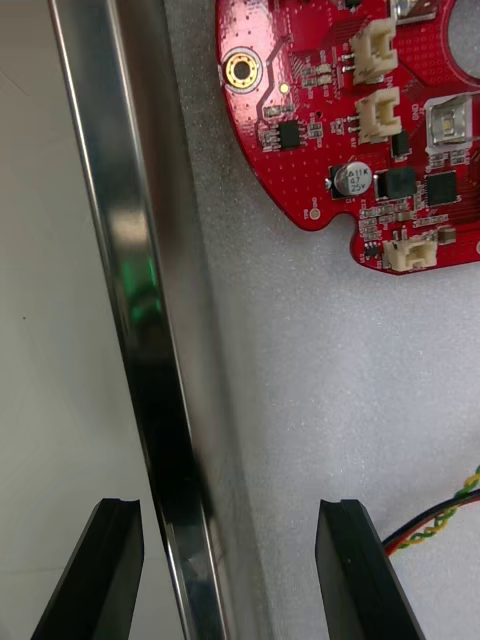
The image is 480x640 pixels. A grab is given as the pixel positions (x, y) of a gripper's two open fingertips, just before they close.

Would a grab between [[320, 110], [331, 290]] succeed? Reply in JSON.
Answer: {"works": false, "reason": "misses"}

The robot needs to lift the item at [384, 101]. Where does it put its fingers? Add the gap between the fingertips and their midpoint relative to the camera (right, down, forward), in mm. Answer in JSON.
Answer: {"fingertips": [[303, 84], [448, 86]], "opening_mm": 28, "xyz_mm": [28, -45, 74]}

